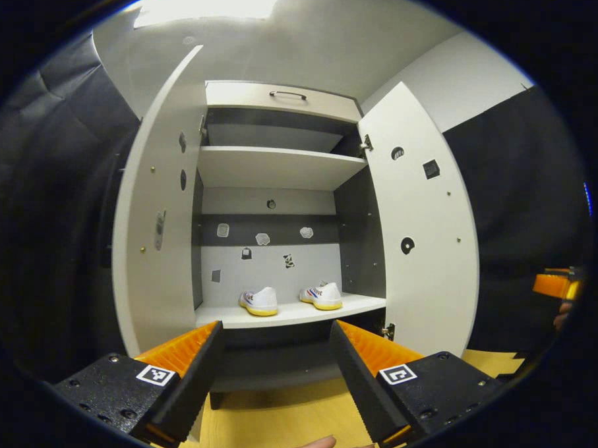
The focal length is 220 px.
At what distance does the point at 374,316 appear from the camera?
0.517 metres

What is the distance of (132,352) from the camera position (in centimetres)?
9.3

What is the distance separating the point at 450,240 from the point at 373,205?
0.275 metres

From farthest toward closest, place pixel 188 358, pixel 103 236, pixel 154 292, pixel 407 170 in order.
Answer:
pixel 103 236 > pixel 407 170 > pixel 154 292 > pixel 188 358

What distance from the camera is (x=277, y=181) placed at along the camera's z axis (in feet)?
2.222

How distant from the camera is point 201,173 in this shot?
0.573 m

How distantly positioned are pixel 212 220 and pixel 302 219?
0.301 meters

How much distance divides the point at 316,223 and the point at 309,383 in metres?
0.568

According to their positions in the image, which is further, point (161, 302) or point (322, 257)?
point (322, 257)

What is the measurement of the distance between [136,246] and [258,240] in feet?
1.735

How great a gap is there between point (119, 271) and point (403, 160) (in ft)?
1.812

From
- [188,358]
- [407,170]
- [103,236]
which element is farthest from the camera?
[103,236]

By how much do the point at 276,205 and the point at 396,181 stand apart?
398 mm

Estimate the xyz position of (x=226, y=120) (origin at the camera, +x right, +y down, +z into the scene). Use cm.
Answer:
(-22.0, -37.6, 56.6)

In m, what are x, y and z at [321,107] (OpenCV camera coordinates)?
(0.084, -0.433, 0.589)

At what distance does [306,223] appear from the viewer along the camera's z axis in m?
0.729

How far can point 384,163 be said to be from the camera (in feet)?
1.685

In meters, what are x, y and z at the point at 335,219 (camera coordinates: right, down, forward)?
(0.134, -0.021, 0.769)

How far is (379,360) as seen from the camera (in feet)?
0.285

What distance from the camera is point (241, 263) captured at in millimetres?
631

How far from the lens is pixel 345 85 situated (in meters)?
1.683

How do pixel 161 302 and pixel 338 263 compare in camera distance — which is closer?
pixel 161 302

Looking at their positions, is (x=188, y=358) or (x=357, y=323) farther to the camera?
(x=357, y=323)
